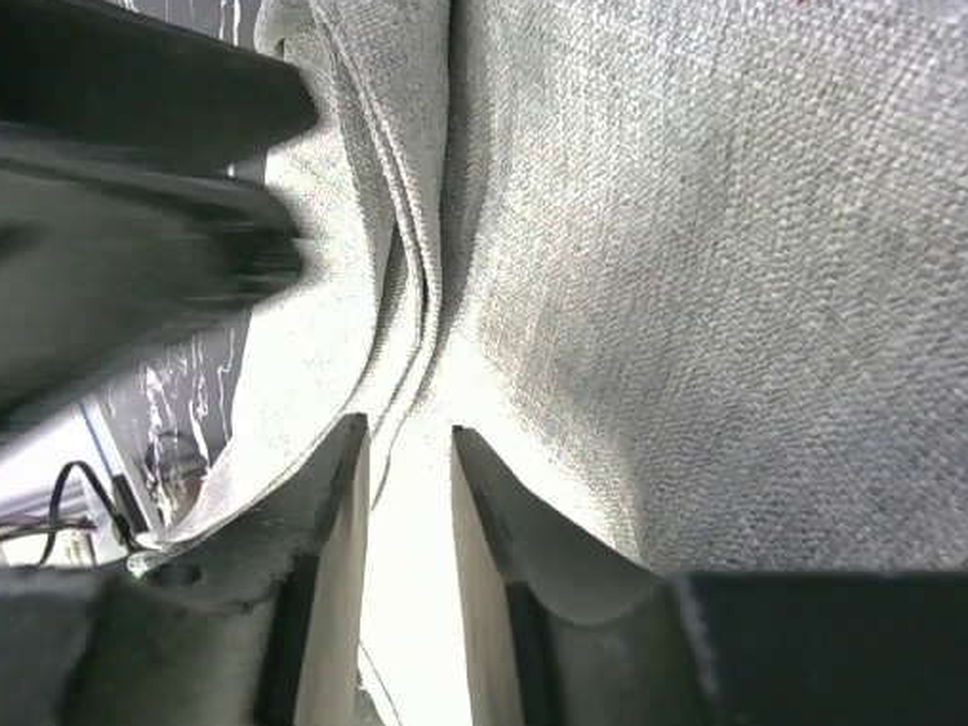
How far must the arm move sideways so the gripper is aligned with the cloth near (648, 193), in m? Answer in JSON. Positive means left.
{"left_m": -0.038}
How far past the fingertips, in the pointing direction, is the cloth near (648, 193), in m? Answer in JSON.
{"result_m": 0.009}
